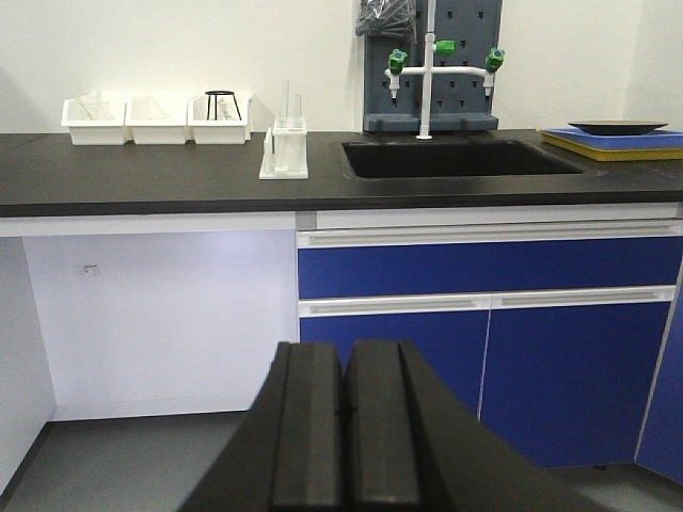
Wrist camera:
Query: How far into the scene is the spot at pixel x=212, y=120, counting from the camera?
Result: Roughly 1.51 m.
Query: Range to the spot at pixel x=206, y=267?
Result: Somewhere near 1.34 m.
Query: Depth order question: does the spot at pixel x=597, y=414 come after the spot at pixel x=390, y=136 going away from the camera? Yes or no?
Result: No.
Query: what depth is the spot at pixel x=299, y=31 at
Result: Around 1.55 m.
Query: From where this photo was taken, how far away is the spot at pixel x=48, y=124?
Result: About 1.59 m.
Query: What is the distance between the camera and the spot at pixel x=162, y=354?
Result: Depth: 1.41 m.
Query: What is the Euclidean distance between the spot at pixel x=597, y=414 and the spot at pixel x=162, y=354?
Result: It's about 1.07 m.
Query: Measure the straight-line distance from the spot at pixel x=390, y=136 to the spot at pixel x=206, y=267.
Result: I'd say 0.64 m.
